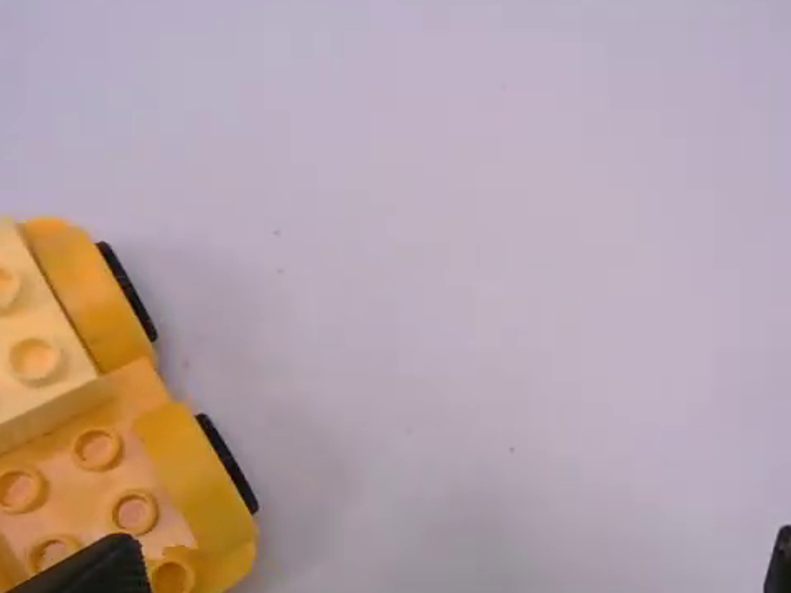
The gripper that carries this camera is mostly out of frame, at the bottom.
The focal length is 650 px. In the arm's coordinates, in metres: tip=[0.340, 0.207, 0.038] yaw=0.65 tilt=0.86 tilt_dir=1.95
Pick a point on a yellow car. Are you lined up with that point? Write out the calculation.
Yellow car: pixel (61, 430)
Spot straight below the gripper: (367, 573)
Gap right in the picture ≈ -0.069 m
Gap up in the picture ≈ 0.028 m
Picture right, in the arm's axes = (cos(yaw), sin(yaw)) = (cos(0.65), sin(0.65)) = (0.796, 0.605)
Picture up, in the arm's axes = (-sin(yaw), cos(yaw)) = (-0.605, 0.796)
Move = gap right × picture right + gap up × picture up = -0.069 × (0.796, 0.605) + 0.028 × (-0.605, 0.796) = (-0.072, -0.019) m
Target = tip + move = (0.340, 0.207) + (-0.072, -0.019) = (0.268, 0.188) m
Length of the move = √((-0.072)² + (-0.019)²) = 0.074 m
Lined up (within 0.02 m)? 0.074 ≥ 0.02, so no
